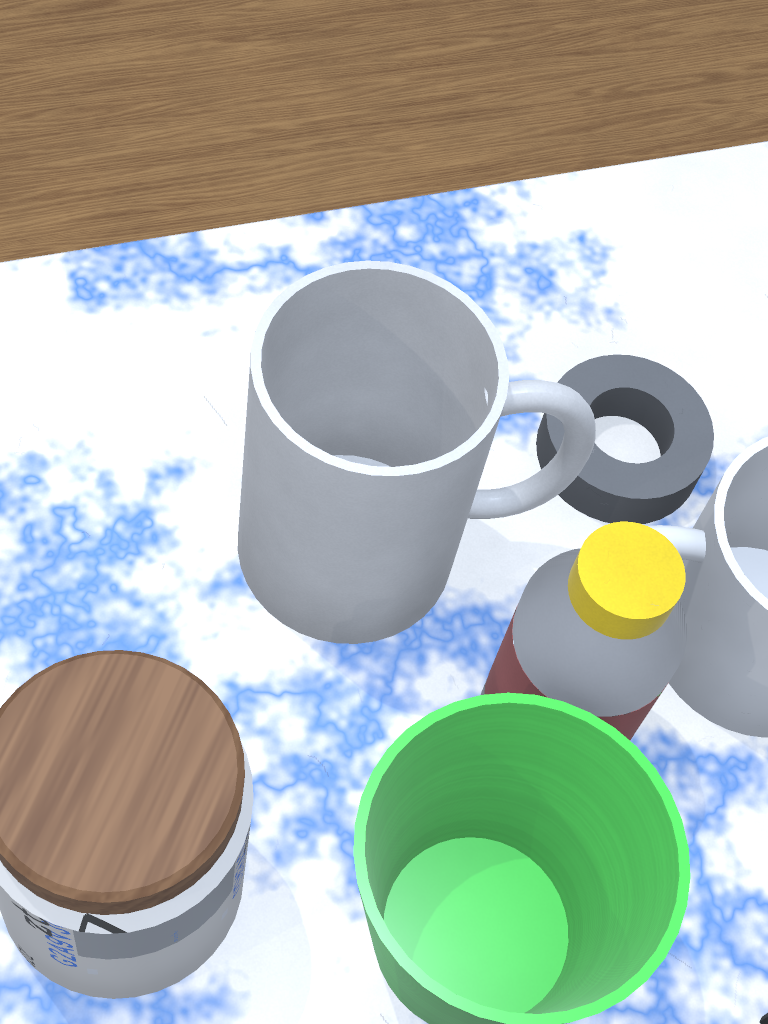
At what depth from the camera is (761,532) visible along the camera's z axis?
56.2 centimetres

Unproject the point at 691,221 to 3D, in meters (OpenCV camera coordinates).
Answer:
(0.124, -0.117, 0.649)

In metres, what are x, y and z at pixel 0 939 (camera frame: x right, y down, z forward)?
(-0.114, 0.127, 0.480)

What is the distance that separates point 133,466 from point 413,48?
129.1 centimetres

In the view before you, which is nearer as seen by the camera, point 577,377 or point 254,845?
point 254,845

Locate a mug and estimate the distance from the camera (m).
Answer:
(384, 404), 0.541 m

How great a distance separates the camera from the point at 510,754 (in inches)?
18.47

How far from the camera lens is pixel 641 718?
48.4 centimetres

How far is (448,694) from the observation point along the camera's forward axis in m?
0.54

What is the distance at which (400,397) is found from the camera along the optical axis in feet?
1.75

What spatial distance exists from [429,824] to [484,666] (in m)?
0.07

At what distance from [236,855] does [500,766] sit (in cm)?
9.1

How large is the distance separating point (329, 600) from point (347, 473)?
0.259 ft

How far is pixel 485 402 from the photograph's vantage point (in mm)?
487

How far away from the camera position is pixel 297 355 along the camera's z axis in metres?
0.50

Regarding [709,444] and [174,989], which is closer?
[174,989]

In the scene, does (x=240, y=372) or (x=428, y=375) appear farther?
(x=240, y=372)

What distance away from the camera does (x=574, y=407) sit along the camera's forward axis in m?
0.49
